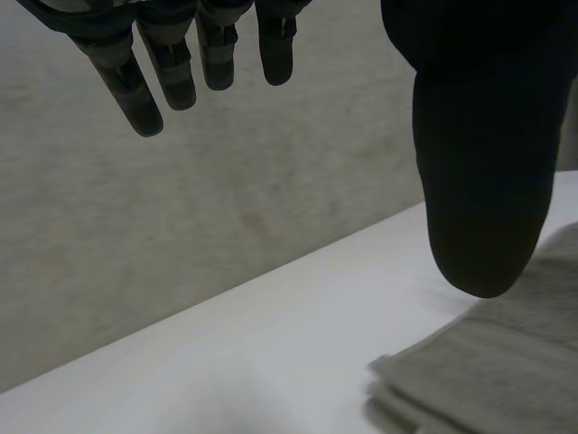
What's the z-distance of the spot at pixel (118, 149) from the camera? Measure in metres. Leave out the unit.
0.579
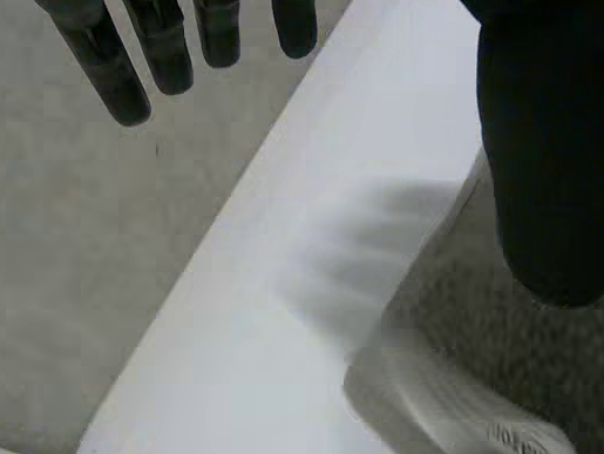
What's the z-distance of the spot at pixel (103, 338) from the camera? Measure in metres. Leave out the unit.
0.527
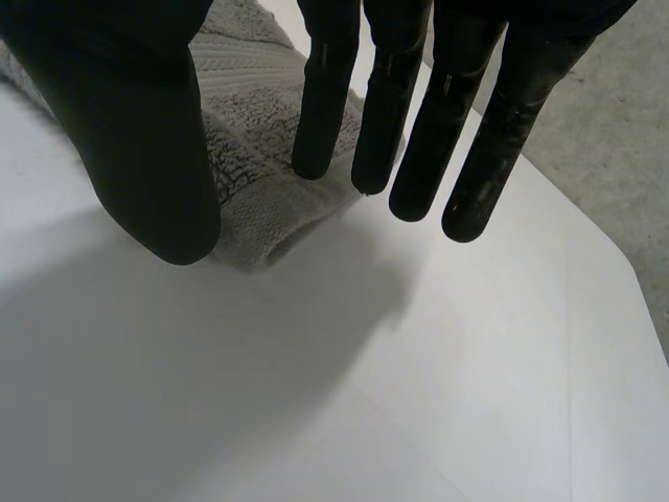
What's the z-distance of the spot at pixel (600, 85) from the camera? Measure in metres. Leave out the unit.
0.511
